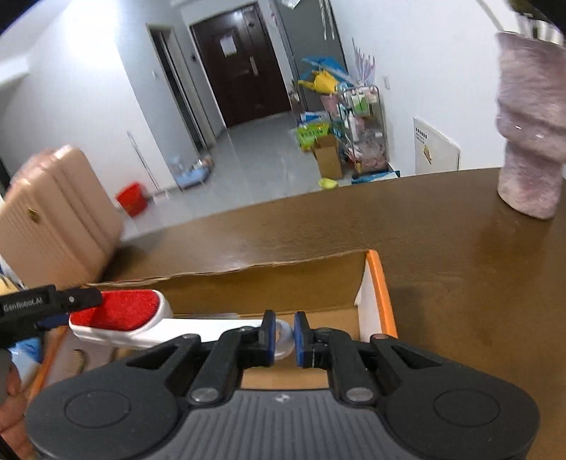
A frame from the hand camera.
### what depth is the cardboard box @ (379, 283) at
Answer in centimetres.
16.5

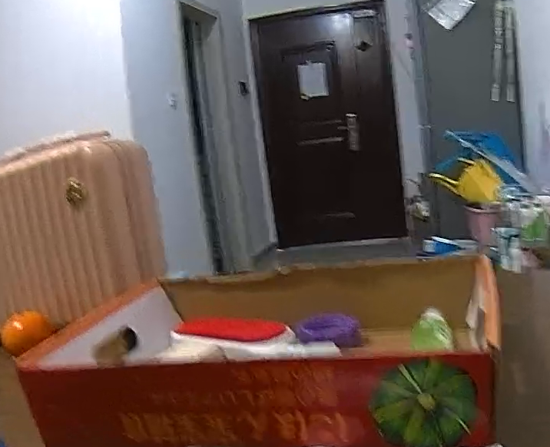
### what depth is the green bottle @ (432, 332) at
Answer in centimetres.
42.0

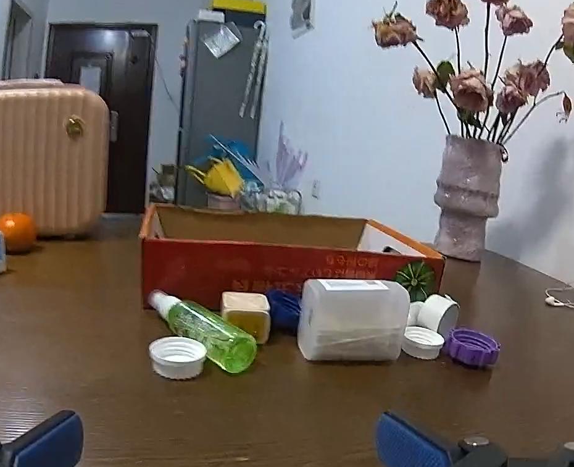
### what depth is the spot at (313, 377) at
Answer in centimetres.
34.2

